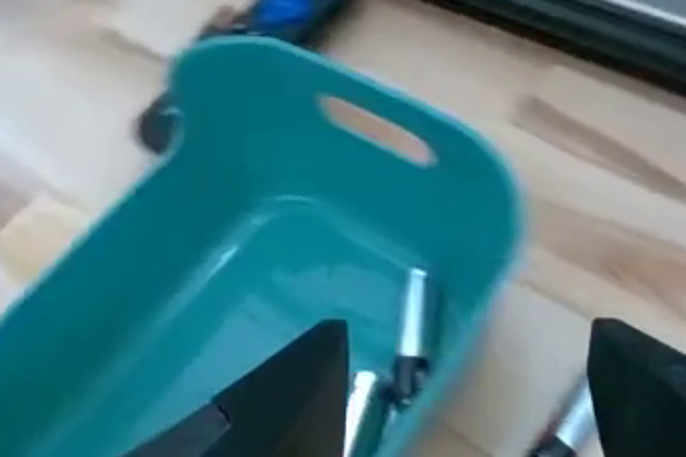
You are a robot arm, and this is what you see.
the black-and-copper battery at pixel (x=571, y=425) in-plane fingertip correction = 0.04 metres right; 0.08 metres down
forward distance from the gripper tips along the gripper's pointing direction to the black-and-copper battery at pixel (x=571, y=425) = 0.09 metres
